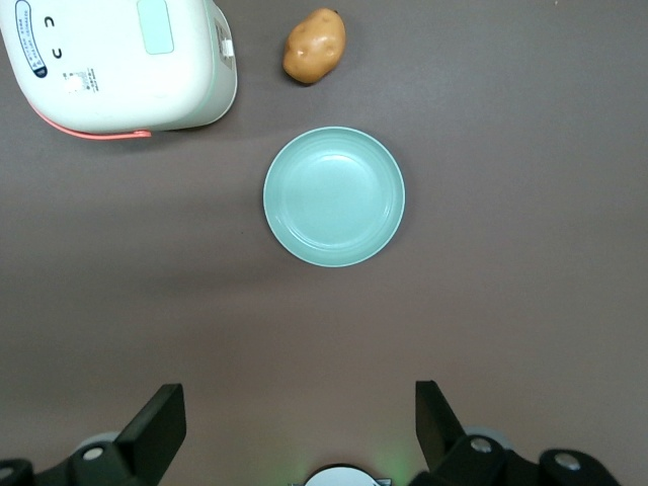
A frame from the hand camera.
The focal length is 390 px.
Prompt: Taking depth into account, what's the distance between the plate @ (334, 197) and the cooker @ (116, 62) (millimeters)? Tell me briefly.
Response: That's roughly 307 millimetres.

Prompt: The spot at (230, 388) and the plate @ (334, 197): which one is nearer to the camera? Tell me briefly.
Response: the plate @ (334, 197)

Prompt: I want to know how far the spot at (255, 246) is from the spot at (598, 169). (Unit: millimeters) Tell me briefly.
Response: Around 515 millimetres.

Prompt: Is it more than 300 millimetres from the camera to the spot at (4, 344)? Yes or no?
Response: yes

Prompt: the depth at the cooker @ (116, 62) (millimeters)? Tell me briefly.
Response: It's roughly 353 millimetres from the lens.

Prompt: Compare the depth of the spot at (128, 48) and the spot at (50, 423); which is closer to the camera? Tell me briefly.
Response: I'd say the spot at (128, 48).

